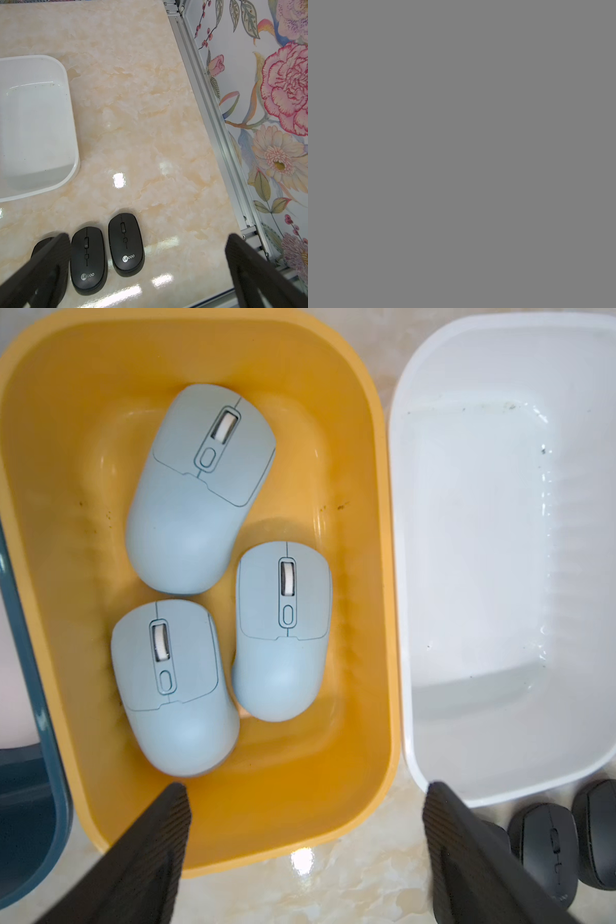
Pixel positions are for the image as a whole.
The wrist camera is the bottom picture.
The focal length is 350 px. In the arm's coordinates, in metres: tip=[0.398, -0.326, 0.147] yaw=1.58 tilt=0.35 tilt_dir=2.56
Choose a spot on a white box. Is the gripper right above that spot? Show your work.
White box: pixel (514, 575)
Going straight down, the gripper lands at: (273, 671)
Gap right in the picture ≈ 0.184 m
Gap up in the picture ≈ 0.043 m
Picture right, in the arm's axes = (cos(yaw), sin(yaw)) = (cos(1.58), sin(1.58)) = (-0.009, 1.000)
Picture up, in the arm's axes = (-sin(yaw), cos(yaw)) = (-1.000, -0.009)
Move = gap right × picture right + gap up × picture up = 0.184 × (-0.009, 1.000) + 0.043 × (-1.000, -0.009) = (-0.045, 0.184) m
Goal = tip + move = (0.398, -0.326) + (-0.045, 0.184) = (0.353, -0.142) m
Length of the move = √((-0.045)² + 0.184²) = 0.189 m
Lined up (within 0.02 m)? 0.189 ≥ 0.02, so no
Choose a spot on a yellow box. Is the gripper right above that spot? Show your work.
Yellow box: pixel (353, 522)
Going straight down, the gripper lands at: (273, 671)
Gap right in the picture ≈ 0.048 m
Gap up in the picture ≈ 0.078 m
Picture right, in the arm's axes = (cos(yaw), sin(yaw)) = (cos(1.58), sin(1.58)) = (-0.009, 1.000)
Picture up, in the arm's axes = (-sin(yaw), cos(yaw)) = (-1.000, -0.009)
Move = gap right × picture right + gap up × picture up = 0.048 × (-0.009, 1.000) + 0.078 × (-1.000, -0.009) = (-0.078, 0.047) m
Goal = tip + move = (0.398, -0.326) + (-0.078, 0.047) = (0.320, -0.279) m
Length of the move = √((-0.078)² + 0.047²) = 0.091 m
Lined up (within 0.02 m)? 0.091 ≥ 0.02, so no
